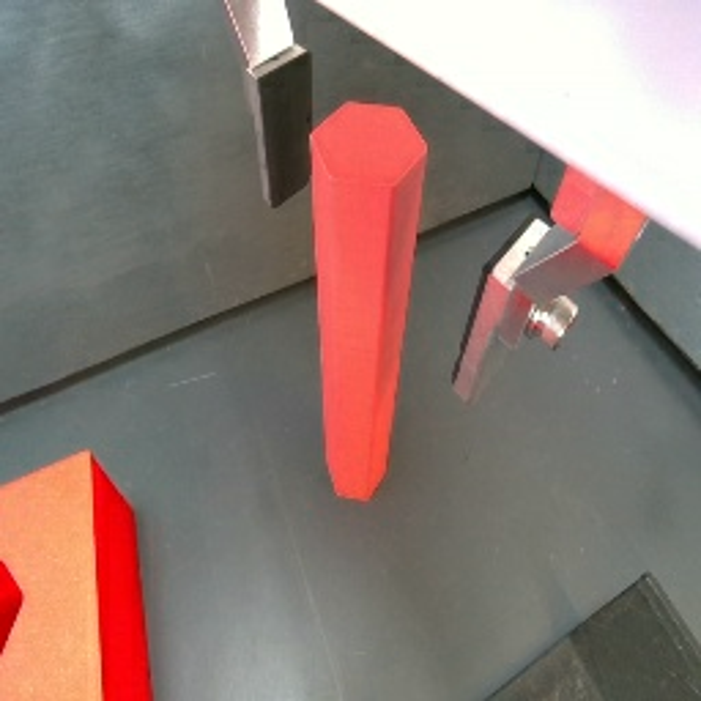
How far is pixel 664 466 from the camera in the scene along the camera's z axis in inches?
9.26

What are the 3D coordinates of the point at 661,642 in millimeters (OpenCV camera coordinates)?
(125, 85, 167)

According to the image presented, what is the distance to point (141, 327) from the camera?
0.264 meters

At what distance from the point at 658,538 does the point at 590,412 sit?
59 mm

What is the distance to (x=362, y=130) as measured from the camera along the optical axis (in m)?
0.121

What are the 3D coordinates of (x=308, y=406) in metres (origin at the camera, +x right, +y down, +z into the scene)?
(-0.020, 0.024, 0.255)

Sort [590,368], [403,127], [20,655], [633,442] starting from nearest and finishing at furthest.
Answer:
[403,127] < [20,655] < [633,442] < [590,368]

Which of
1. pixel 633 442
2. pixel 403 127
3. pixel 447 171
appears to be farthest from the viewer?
pixel 447 171

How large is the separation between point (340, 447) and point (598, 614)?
12.3 cm

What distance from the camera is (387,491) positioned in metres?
0.230

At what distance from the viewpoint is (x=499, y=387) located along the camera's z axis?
260 millimetres

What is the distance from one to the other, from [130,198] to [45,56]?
0.069 m

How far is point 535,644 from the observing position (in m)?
0.195

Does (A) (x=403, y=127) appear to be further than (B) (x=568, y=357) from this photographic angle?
No

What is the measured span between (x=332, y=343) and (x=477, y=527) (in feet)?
0.393

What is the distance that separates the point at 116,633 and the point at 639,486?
259 mm

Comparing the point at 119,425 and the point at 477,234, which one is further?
the point at 477,234

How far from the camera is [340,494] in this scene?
0.227 m

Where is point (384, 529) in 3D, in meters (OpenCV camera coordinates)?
(0.022, 0.068, 0.220)

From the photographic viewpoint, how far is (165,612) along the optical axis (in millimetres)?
202

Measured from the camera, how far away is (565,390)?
259 mm

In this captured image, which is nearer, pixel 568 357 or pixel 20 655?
pixel 20 655

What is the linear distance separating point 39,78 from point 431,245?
10.03 inches
